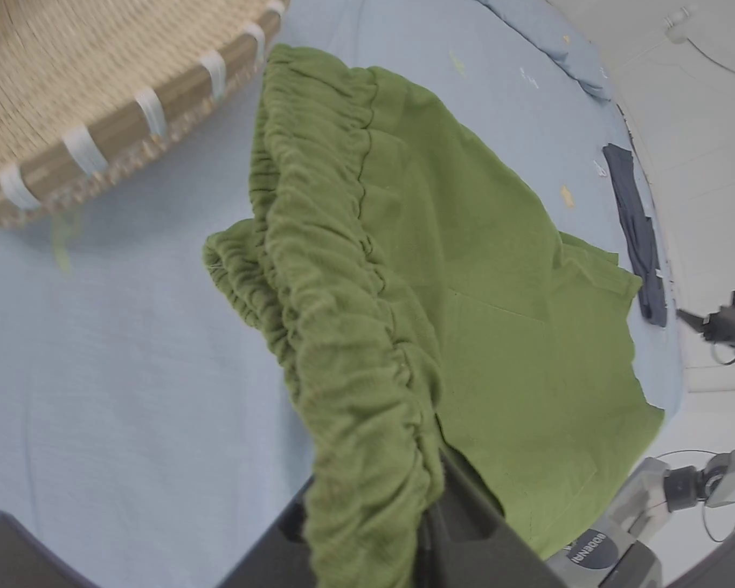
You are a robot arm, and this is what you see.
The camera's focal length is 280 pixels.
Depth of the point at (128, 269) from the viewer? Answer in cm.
12.1
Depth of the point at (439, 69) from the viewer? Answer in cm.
25.4
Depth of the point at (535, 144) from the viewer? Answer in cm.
30.9
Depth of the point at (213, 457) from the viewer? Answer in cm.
12.3
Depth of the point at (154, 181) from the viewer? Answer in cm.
13.1
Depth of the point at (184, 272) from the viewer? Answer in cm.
13.3
